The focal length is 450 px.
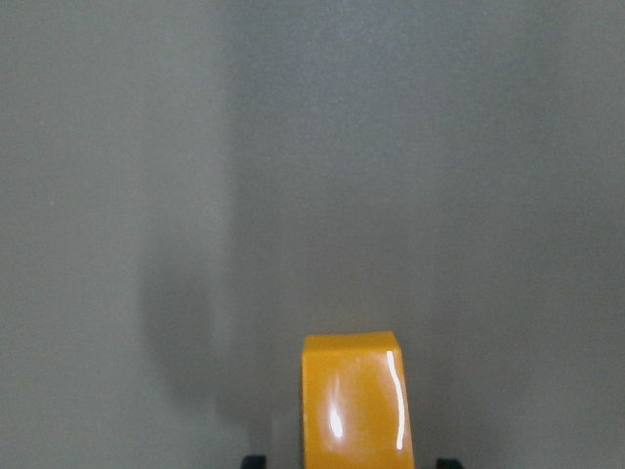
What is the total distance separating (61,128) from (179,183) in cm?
4.7

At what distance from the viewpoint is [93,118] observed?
0.159 m

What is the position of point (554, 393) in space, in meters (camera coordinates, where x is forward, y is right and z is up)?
(0.158, 0.084, -0.056)

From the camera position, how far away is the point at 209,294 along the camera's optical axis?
161mm

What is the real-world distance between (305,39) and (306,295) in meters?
0.089

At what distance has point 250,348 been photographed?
16.2 centimetres

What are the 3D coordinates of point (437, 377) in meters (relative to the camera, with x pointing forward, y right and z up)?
(0.160, 0.044, -0.051)

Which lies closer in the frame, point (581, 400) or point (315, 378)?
point (315, 378)

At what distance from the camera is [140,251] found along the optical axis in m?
0.161

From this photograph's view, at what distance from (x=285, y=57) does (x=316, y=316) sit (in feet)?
0.298

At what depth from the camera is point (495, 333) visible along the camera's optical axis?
158 millimetres

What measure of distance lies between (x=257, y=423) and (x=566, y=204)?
0.436ft

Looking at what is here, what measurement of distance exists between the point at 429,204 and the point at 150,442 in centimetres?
13.2

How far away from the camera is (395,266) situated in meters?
0.158

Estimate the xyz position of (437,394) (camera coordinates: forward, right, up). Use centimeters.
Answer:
(16.0, 4.4, -5.7)

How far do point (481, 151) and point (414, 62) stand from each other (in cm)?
3.8

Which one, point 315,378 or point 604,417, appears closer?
point 315,378

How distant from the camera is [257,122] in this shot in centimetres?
15.7

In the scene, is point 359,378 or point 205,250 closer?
point 359,378

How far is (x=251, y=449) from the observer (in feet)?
0.538

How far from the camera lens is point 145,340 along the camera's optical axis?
163 millimetres
